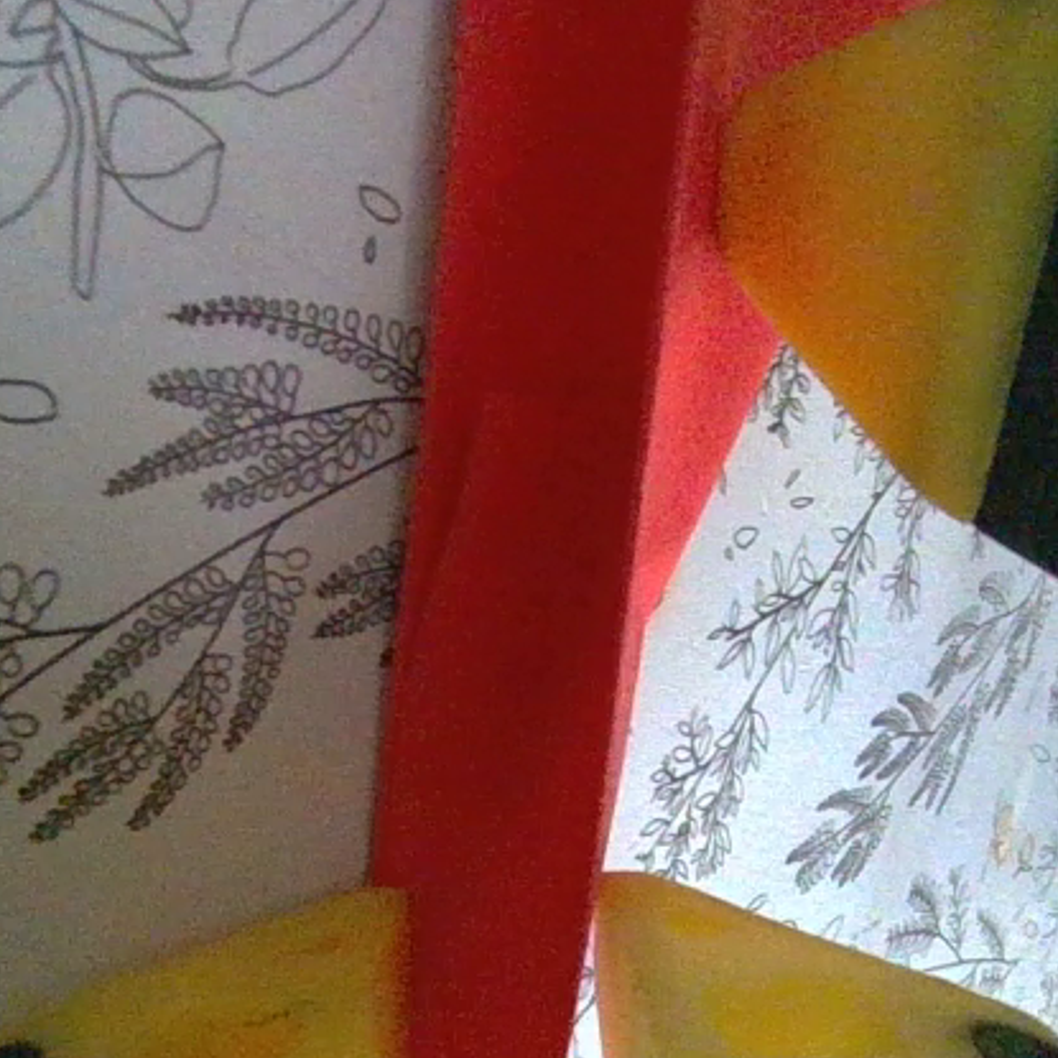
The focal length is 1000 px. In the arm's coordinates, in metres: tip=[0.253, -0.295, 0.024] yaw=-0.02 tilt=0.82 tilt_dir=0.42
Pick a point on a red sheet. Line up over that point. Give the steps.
Red sheet: pixel (597, 345)
Where the gripper would land: (504, 925)
Offset right in the image ≈ 0.005 m
Offset up in the image ≈ 0.053 m
Image right, in the arm's axes = (cos(yaw), sin(yaw)) = (cos(-0.02), sin(-0.02)) = (1.000, -0.020)
Image up, in the arm's axes = (-sin(yaw), cos(yaw)) = (0.020, 1.000)
Move = offset right · image right + offset up · image up = 0.005 · (1.000, -0.020) + 0.053 · (0.020, 1.000) = (0.006, 0.053) m
Target = tip + move = (0.253, -0.295) + (0.006, 0.053) = (0.259, -0.242) m
Distance to move = √(0.006² + 0.053²) = 0.053 m
Lined up before moving (within 0.02 m)? 0.053 ≥ 0.02, so no
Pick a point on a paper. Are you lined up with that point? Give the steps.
Paper: pixel (49, 240)
Where the gripper would land: (504, 925)
Offset right in the image ≈ -0.035 m
Offset up in the image ≈ 0.059 m
Image right, in the arm's axes = (cos(yaw), sin(yaw)) = (cos(-0.02), sin(-0.02)) = (1.000, -0.020)
Image up, in the arm's axes = (-sin(yaw), cos(yaw)) = (0.020, 1.000)
Move = offset right · image right + offset up · image up = -0.035 · (1.000, -0.020) + 0.059 · (0.020, 1.000) = (-0.034, 0.060) m
Target = tip + move = (0.253, -0.295) + (-0.034, 0.060) = (0.219, -0.235) m
Distance to move = √((-0.034)² + 0.060²) = 0.069 m
Lined up (within 0.02 m)? 0.069 ≥ 0.02, so no
